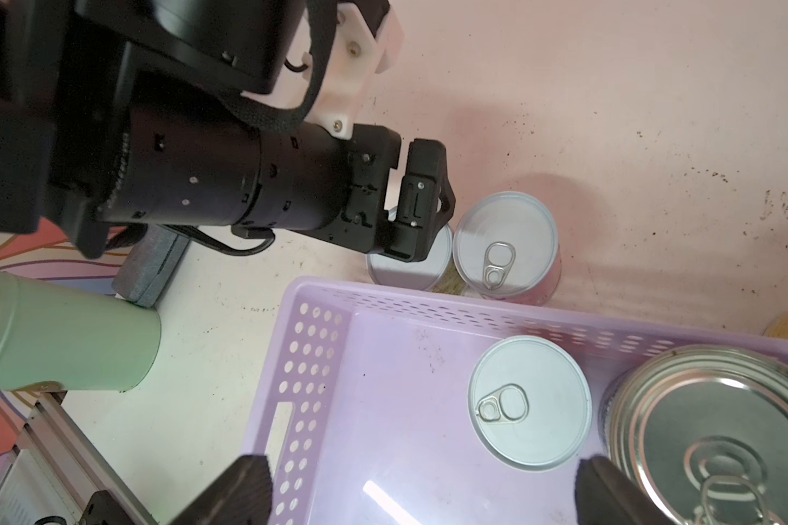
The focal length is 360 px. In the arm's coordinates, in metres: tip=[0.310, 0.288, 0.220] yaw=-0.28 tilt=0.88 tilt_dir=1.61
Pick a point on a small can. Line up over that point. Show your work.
Small can: pixel (506, 240)
Where the gripper would land: (515, 443)
Error right in the picture ≈ 0.003 m
Error up in the picture ≈ 0.128 m
Picture right, in the arm's axes = (cos(yaw), sin(yaw)) = (cos(-0.28), sin(-0.28)) = (0.961, -0.276)
Picture up, in the arm's axes = (-sin(yaw), cos(yaw)) = (0.276, 0.961)
Move = error right * picture right + error up * picture up = 0.003 * (0.961, -0.276) + 0.128 * (0.276, 0.961) = (0.038, 0.122) m
New position = tip + move = (0.310, 0.288) + (0.038, 0.122) = (0.348, 0.410) m
Distance to move = sqrt(0.038^2 + 0.122^2) = 0.128 m
Already lined up (within 0.02 m)? 0.128 >= 0.02, so no
